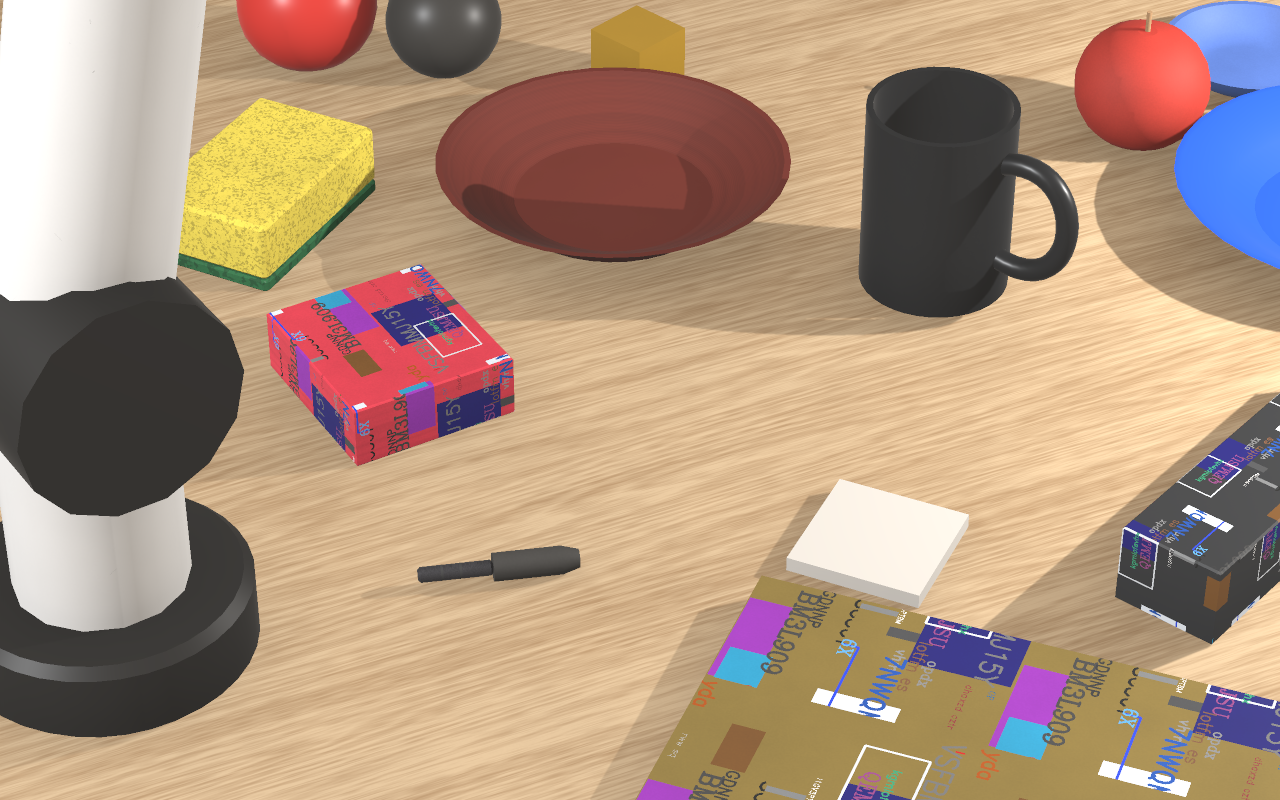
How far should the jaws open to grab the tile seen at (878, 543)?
0.06 m
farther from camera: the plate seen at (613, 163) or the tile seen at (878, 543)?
the plate
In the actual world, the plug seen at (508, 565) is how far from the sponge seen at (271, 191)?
0.26 m
